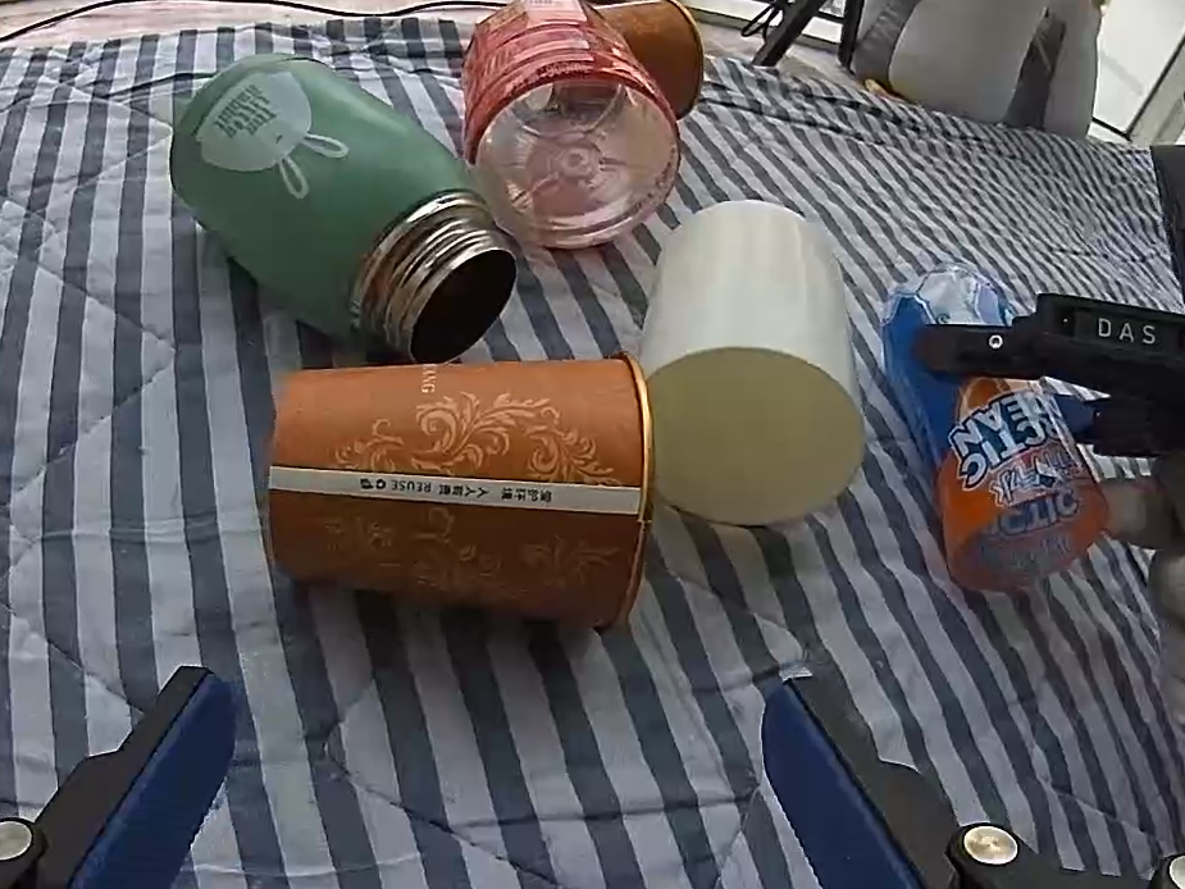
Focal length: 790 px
Prompt: the orange patterned cup at (492, 484), width
(Unit: meters)
Response: 0.055 meters

Prompt: Which one is more in the foreground, the orange patterned cup at (492, 484) or the white cup at (748, 334)?
Response: the orange patterned cup

Prompt: The orange patterned cup at (492, 484) — real length? (Unit: meters)
Response: 0.083 meters

Prompt: Say how far the white cup at (748, 334) is from the green steel flask at (328, 196). (Unit: meters)
Response: 0.125 meters

